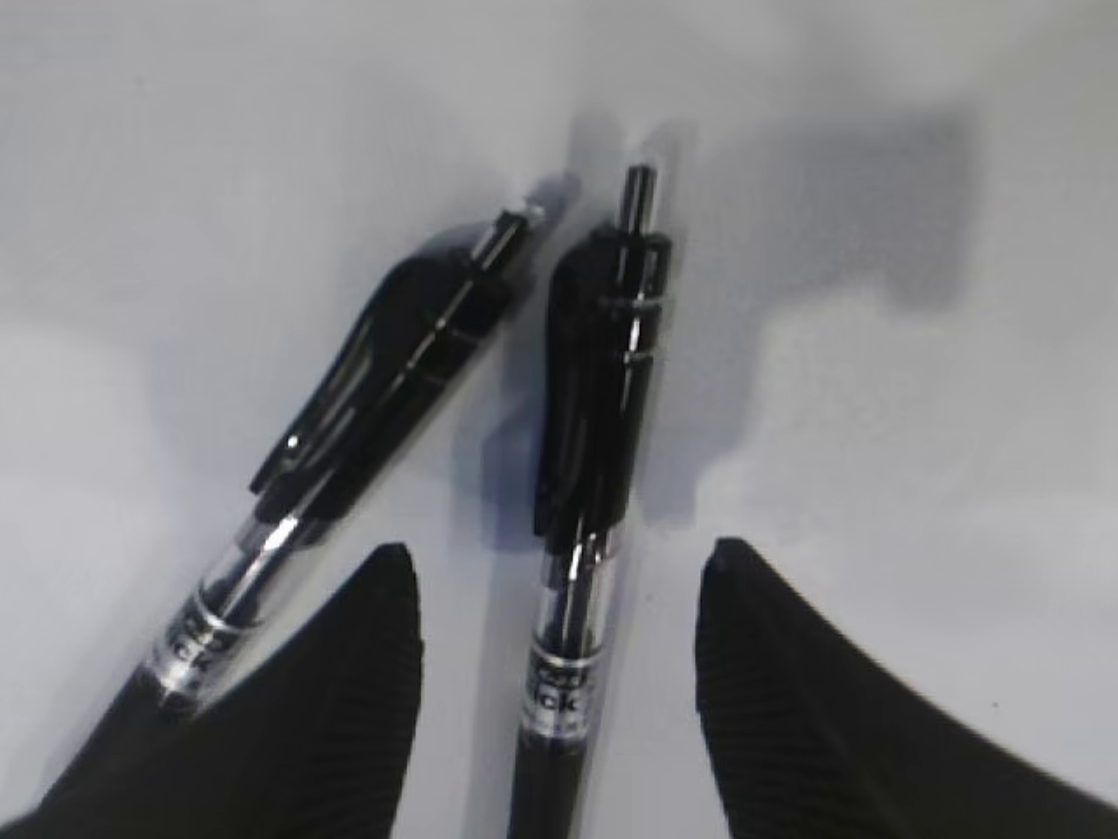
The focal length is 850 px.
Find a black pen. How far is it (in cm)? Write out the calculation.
Position in the image: (437, 306)
Edges: (256, 473), (329, 530)
Size in pixels = √((329 − 256)² + (530 − 473)²) = 93 px
True size ≈ 1.3 cm
Distance from the camera = focal length × true size ÷ size in pixels = 850 × 1.3 ÷ 93 = 11.9 cm
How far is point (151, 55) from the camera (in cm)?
11.1
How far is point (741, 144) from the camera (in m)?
0.118
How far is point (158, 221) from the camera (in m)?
0.119
